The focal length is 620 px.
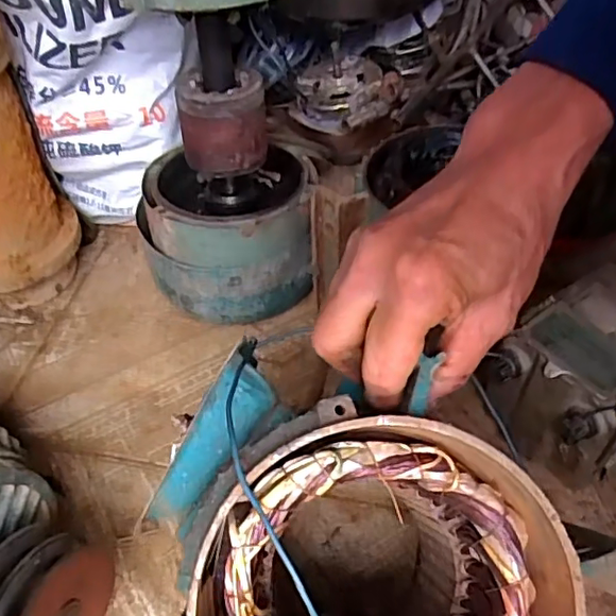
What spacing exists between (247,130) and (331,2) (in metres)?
0.255

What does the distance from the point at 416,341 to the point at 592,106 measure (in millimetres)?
123

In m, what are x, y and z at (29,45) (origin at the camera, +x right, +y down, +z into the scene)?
(-0.256, -0.233, 0.613)

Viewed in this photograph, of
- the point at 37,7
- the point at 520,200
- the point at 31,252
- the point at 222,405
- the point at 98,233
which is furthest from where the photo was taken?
the point at 98,233

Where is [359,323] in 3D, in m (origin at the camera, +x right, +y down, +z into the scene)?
(0.024, 0.009, 0.286)

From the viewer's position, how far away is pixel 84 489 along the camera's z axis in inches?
20.82

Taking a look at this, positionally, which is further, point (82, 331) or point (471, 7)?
point (471, 7)

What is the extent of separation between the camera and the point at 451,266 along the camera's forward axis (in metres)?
0.259

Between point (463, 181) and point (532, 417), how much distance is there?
0.249 meters

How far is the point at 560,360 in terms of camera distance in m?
0.432

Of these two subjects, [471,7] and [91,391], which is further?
[471,7]

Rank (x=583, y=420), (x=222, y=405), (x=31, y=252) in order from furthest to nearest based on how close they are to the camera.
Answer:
1. (x=31, y=252)
2. (x=583, y=420)
3. (x=222, y=405)

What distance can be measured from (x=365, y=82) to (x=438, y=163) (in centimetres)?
29.8

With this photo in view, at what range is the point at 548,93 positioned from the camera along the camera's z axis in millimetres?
287

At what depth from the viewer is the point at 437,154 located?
0.598 meters

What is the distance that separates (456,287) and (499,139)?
7.7cm

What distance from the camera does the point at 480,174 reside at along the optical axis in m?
0.289

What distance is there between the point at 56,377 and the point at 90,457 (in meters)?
0.114

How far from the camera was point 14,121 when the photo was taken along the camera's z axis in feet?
1.997

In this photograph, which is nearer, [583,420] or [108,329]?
[583,420]

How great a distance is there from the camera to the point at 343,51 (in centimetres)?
88.9

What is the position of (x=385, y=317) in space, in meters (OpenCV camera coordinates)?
(0.033, 0.006, 0.265)

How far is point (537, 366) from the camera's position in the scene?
44.4 centimetres
